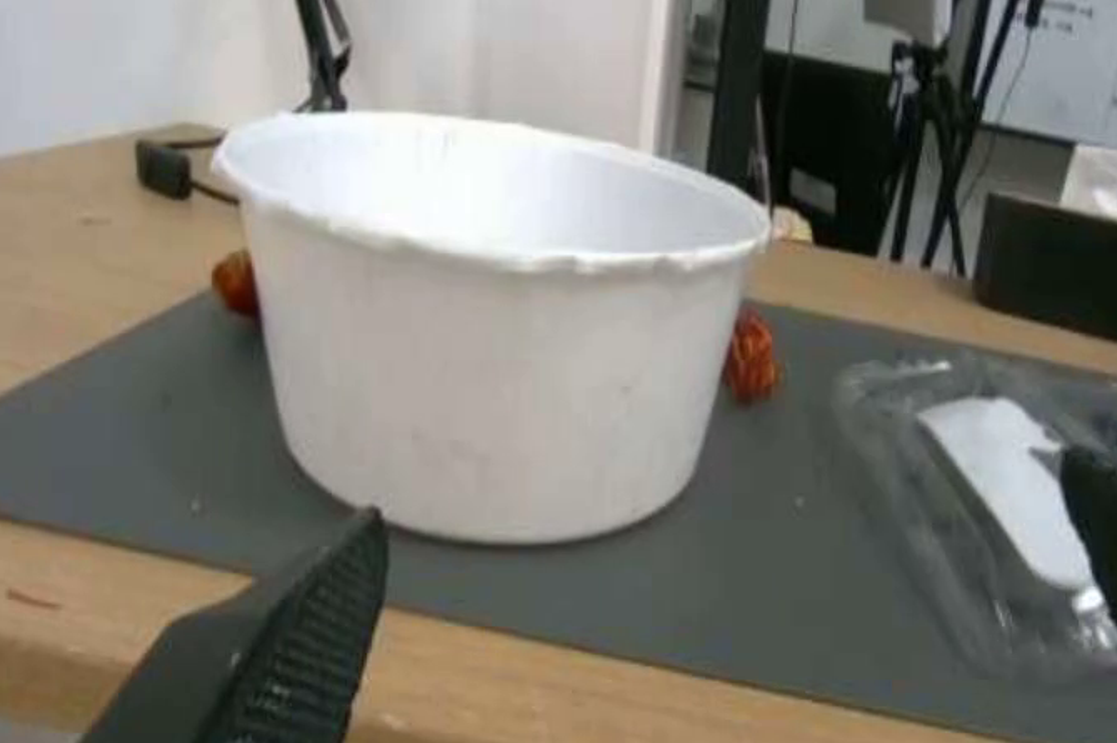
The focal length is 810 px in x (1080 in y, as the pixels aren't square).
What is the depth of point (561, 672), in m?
0.26
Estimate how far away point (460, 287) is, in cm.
25.6
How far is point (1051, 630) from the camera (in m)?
0.29
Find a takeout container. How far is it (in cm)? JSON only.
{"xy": [499, 304], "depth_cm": 25.8}
